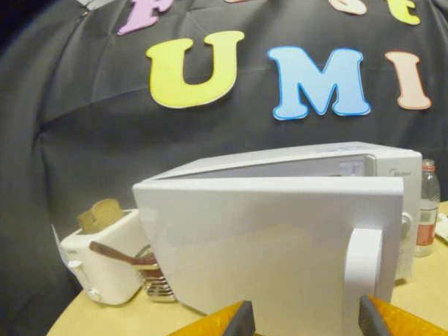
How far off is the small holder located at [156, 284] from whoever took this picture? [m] 0.417 meters
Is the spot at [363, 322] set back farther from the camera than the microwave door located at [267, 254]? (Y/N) N
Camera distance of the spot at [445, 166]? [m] 0.640 meters
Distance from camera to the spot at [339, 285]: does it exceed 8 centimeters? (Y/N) Y
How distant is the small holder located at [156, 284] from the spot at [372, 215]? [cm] 43.7 centimeters
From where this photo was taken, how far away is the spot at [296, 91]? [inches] 28.7 inches
